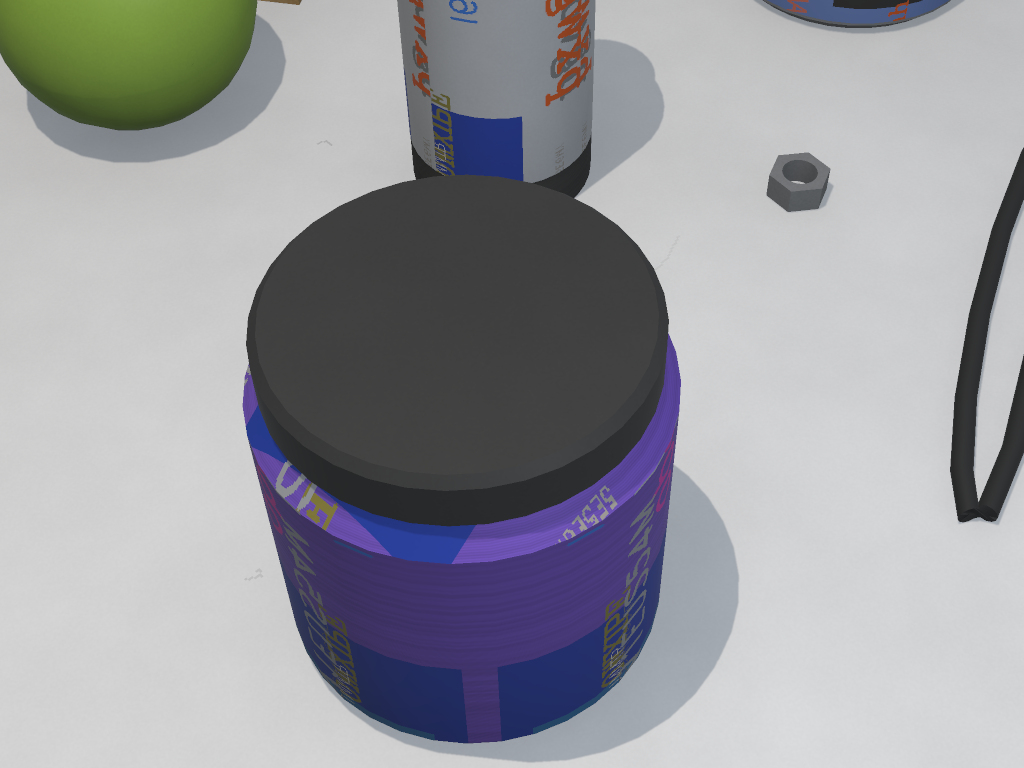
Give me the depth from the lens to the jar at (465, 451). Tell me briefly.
The jar at (465, 451) sits about 26.1 cm away.

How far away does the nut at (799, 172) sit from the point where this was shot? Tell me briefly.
Approximately 44.5 cm.

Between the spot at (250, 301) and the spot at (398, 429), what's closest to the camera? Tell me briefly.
The spot at (398, 429) is nearer the lens.

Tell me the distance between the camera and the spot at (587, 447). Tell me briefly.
It's about 26.3 cm away.

